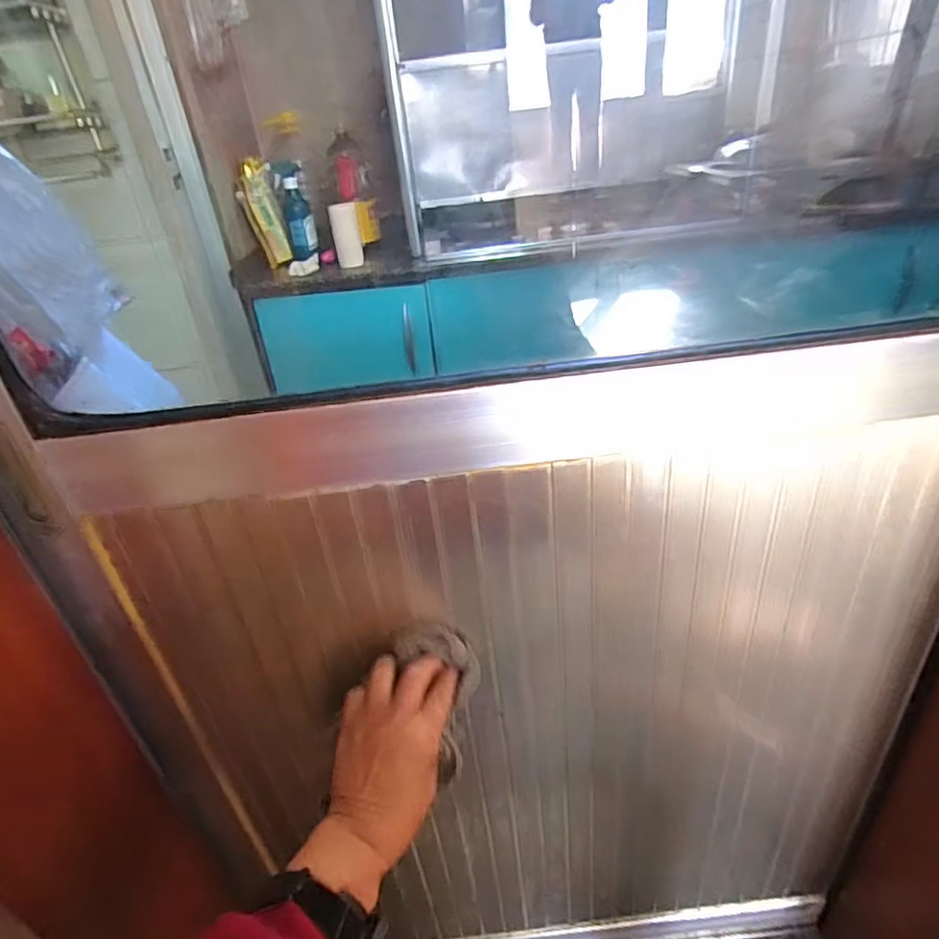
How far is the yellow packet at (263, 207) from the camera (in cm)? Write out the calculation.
Opposite edges: (246, 158), (277, 269)
Physical size ≈ 27.7 cm
Size in pixels = √((277 − 246)² + (269 − 158)²) = 115 px
Focal length ≈ 580 px
Depth = focal length × physical size / size in pixels = 580 × 27.7 / 115 = 139.7 cm
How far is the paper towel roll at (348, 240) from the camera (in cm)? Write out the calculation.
Opposite edges: (342, 203), (350, 269)
Physical size ≈ 15.8 cm
Size in pixels = √((350 − 342)² + (269 − 203)²) = 66 px
Depth = focal length × physical size / size in pixels = 580 × 15.8 / 66 = 138.8 cm
